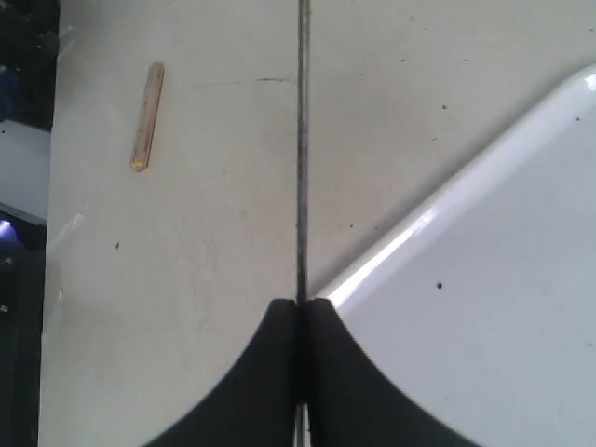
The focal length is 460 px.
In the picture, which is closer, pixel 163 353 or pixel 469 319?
pixel 469 319

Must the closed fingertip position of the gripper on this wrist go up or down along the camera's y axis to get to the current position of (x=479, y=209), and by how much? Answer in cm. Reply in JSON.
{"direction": "up", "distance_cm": 3.1}

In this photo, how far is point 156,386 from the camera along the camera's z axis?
0.334m

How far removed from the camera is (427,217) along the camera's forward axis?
26.2 cm

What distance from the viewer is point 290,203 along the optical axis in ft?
1.124

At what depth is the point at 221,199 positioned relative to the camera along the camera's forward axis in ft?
1.286

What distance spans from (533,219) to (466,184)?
0.039 metres

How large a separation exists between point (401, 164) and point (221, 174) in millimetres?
174

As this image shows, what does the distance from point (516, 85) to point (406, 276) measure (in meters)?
0.134

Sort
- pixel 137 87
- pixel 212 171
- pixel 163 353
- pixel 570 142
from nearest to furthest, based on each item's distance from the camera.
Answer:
pixel 570 142, pixel 163 353, pixel 212 171, pixel 137 87

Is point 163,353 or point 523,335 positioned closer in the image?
point 523,335

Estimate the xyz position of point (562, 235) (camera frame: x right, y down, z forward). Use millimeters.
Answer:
(128, 15, 224)

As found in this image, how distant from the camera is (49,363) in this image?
0.426 metres

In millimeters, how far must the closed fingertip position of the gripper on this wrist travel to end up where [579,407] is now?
142

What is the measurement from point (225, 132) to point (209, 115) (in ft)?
0.147

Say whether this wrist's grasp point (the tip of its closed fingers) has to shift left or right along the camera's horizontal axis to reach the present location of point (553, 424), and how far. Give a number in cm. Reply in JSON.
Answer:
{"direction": "right", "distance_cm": 10.4}

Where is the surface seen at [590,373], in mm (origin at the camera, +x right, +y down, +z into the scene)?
(122, 70, 192)

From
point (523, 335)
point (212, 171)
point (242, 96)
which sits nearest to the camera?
point (523, 335)

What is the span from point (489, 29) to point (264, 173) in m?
0.193

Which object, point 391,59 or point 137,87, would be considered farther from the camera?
point 137,87

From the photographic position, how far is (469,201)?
0.845 feet

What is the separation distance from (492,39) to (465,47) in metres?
0.017

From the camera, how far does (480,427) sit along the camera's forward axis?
20.6 centimetres

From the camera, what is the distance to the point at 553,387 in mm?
197

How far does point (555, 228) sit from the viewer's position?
0.227 meters

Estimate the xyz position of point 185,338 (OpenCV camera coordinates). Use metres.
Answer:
(-0.082, 0.098, 0.339)

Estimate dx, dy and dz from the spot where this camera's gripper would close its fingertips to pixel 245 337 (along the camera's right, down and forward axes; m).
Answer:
(-0.036, 0.055, 0.188)
